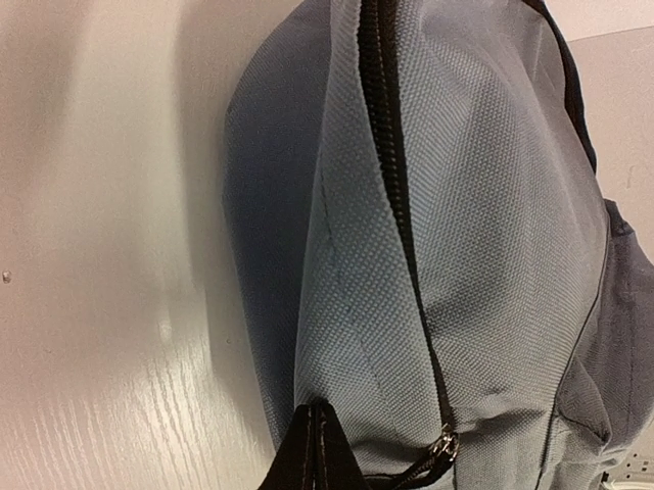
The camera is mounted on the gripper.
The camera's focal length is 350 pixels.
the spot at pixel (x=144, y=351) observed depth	12.2 centimetres.
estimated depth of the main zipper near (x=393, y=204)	8.2 centimetres.
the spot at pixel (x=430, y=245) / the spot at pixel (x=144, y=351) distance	11.3 centimetres.
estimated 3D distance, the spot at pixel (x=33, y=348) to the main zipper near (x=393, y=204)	13.5 centimetres.
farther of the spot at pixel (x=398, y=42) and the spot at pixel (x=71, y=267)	The spot at pixel (x=71, y=267).
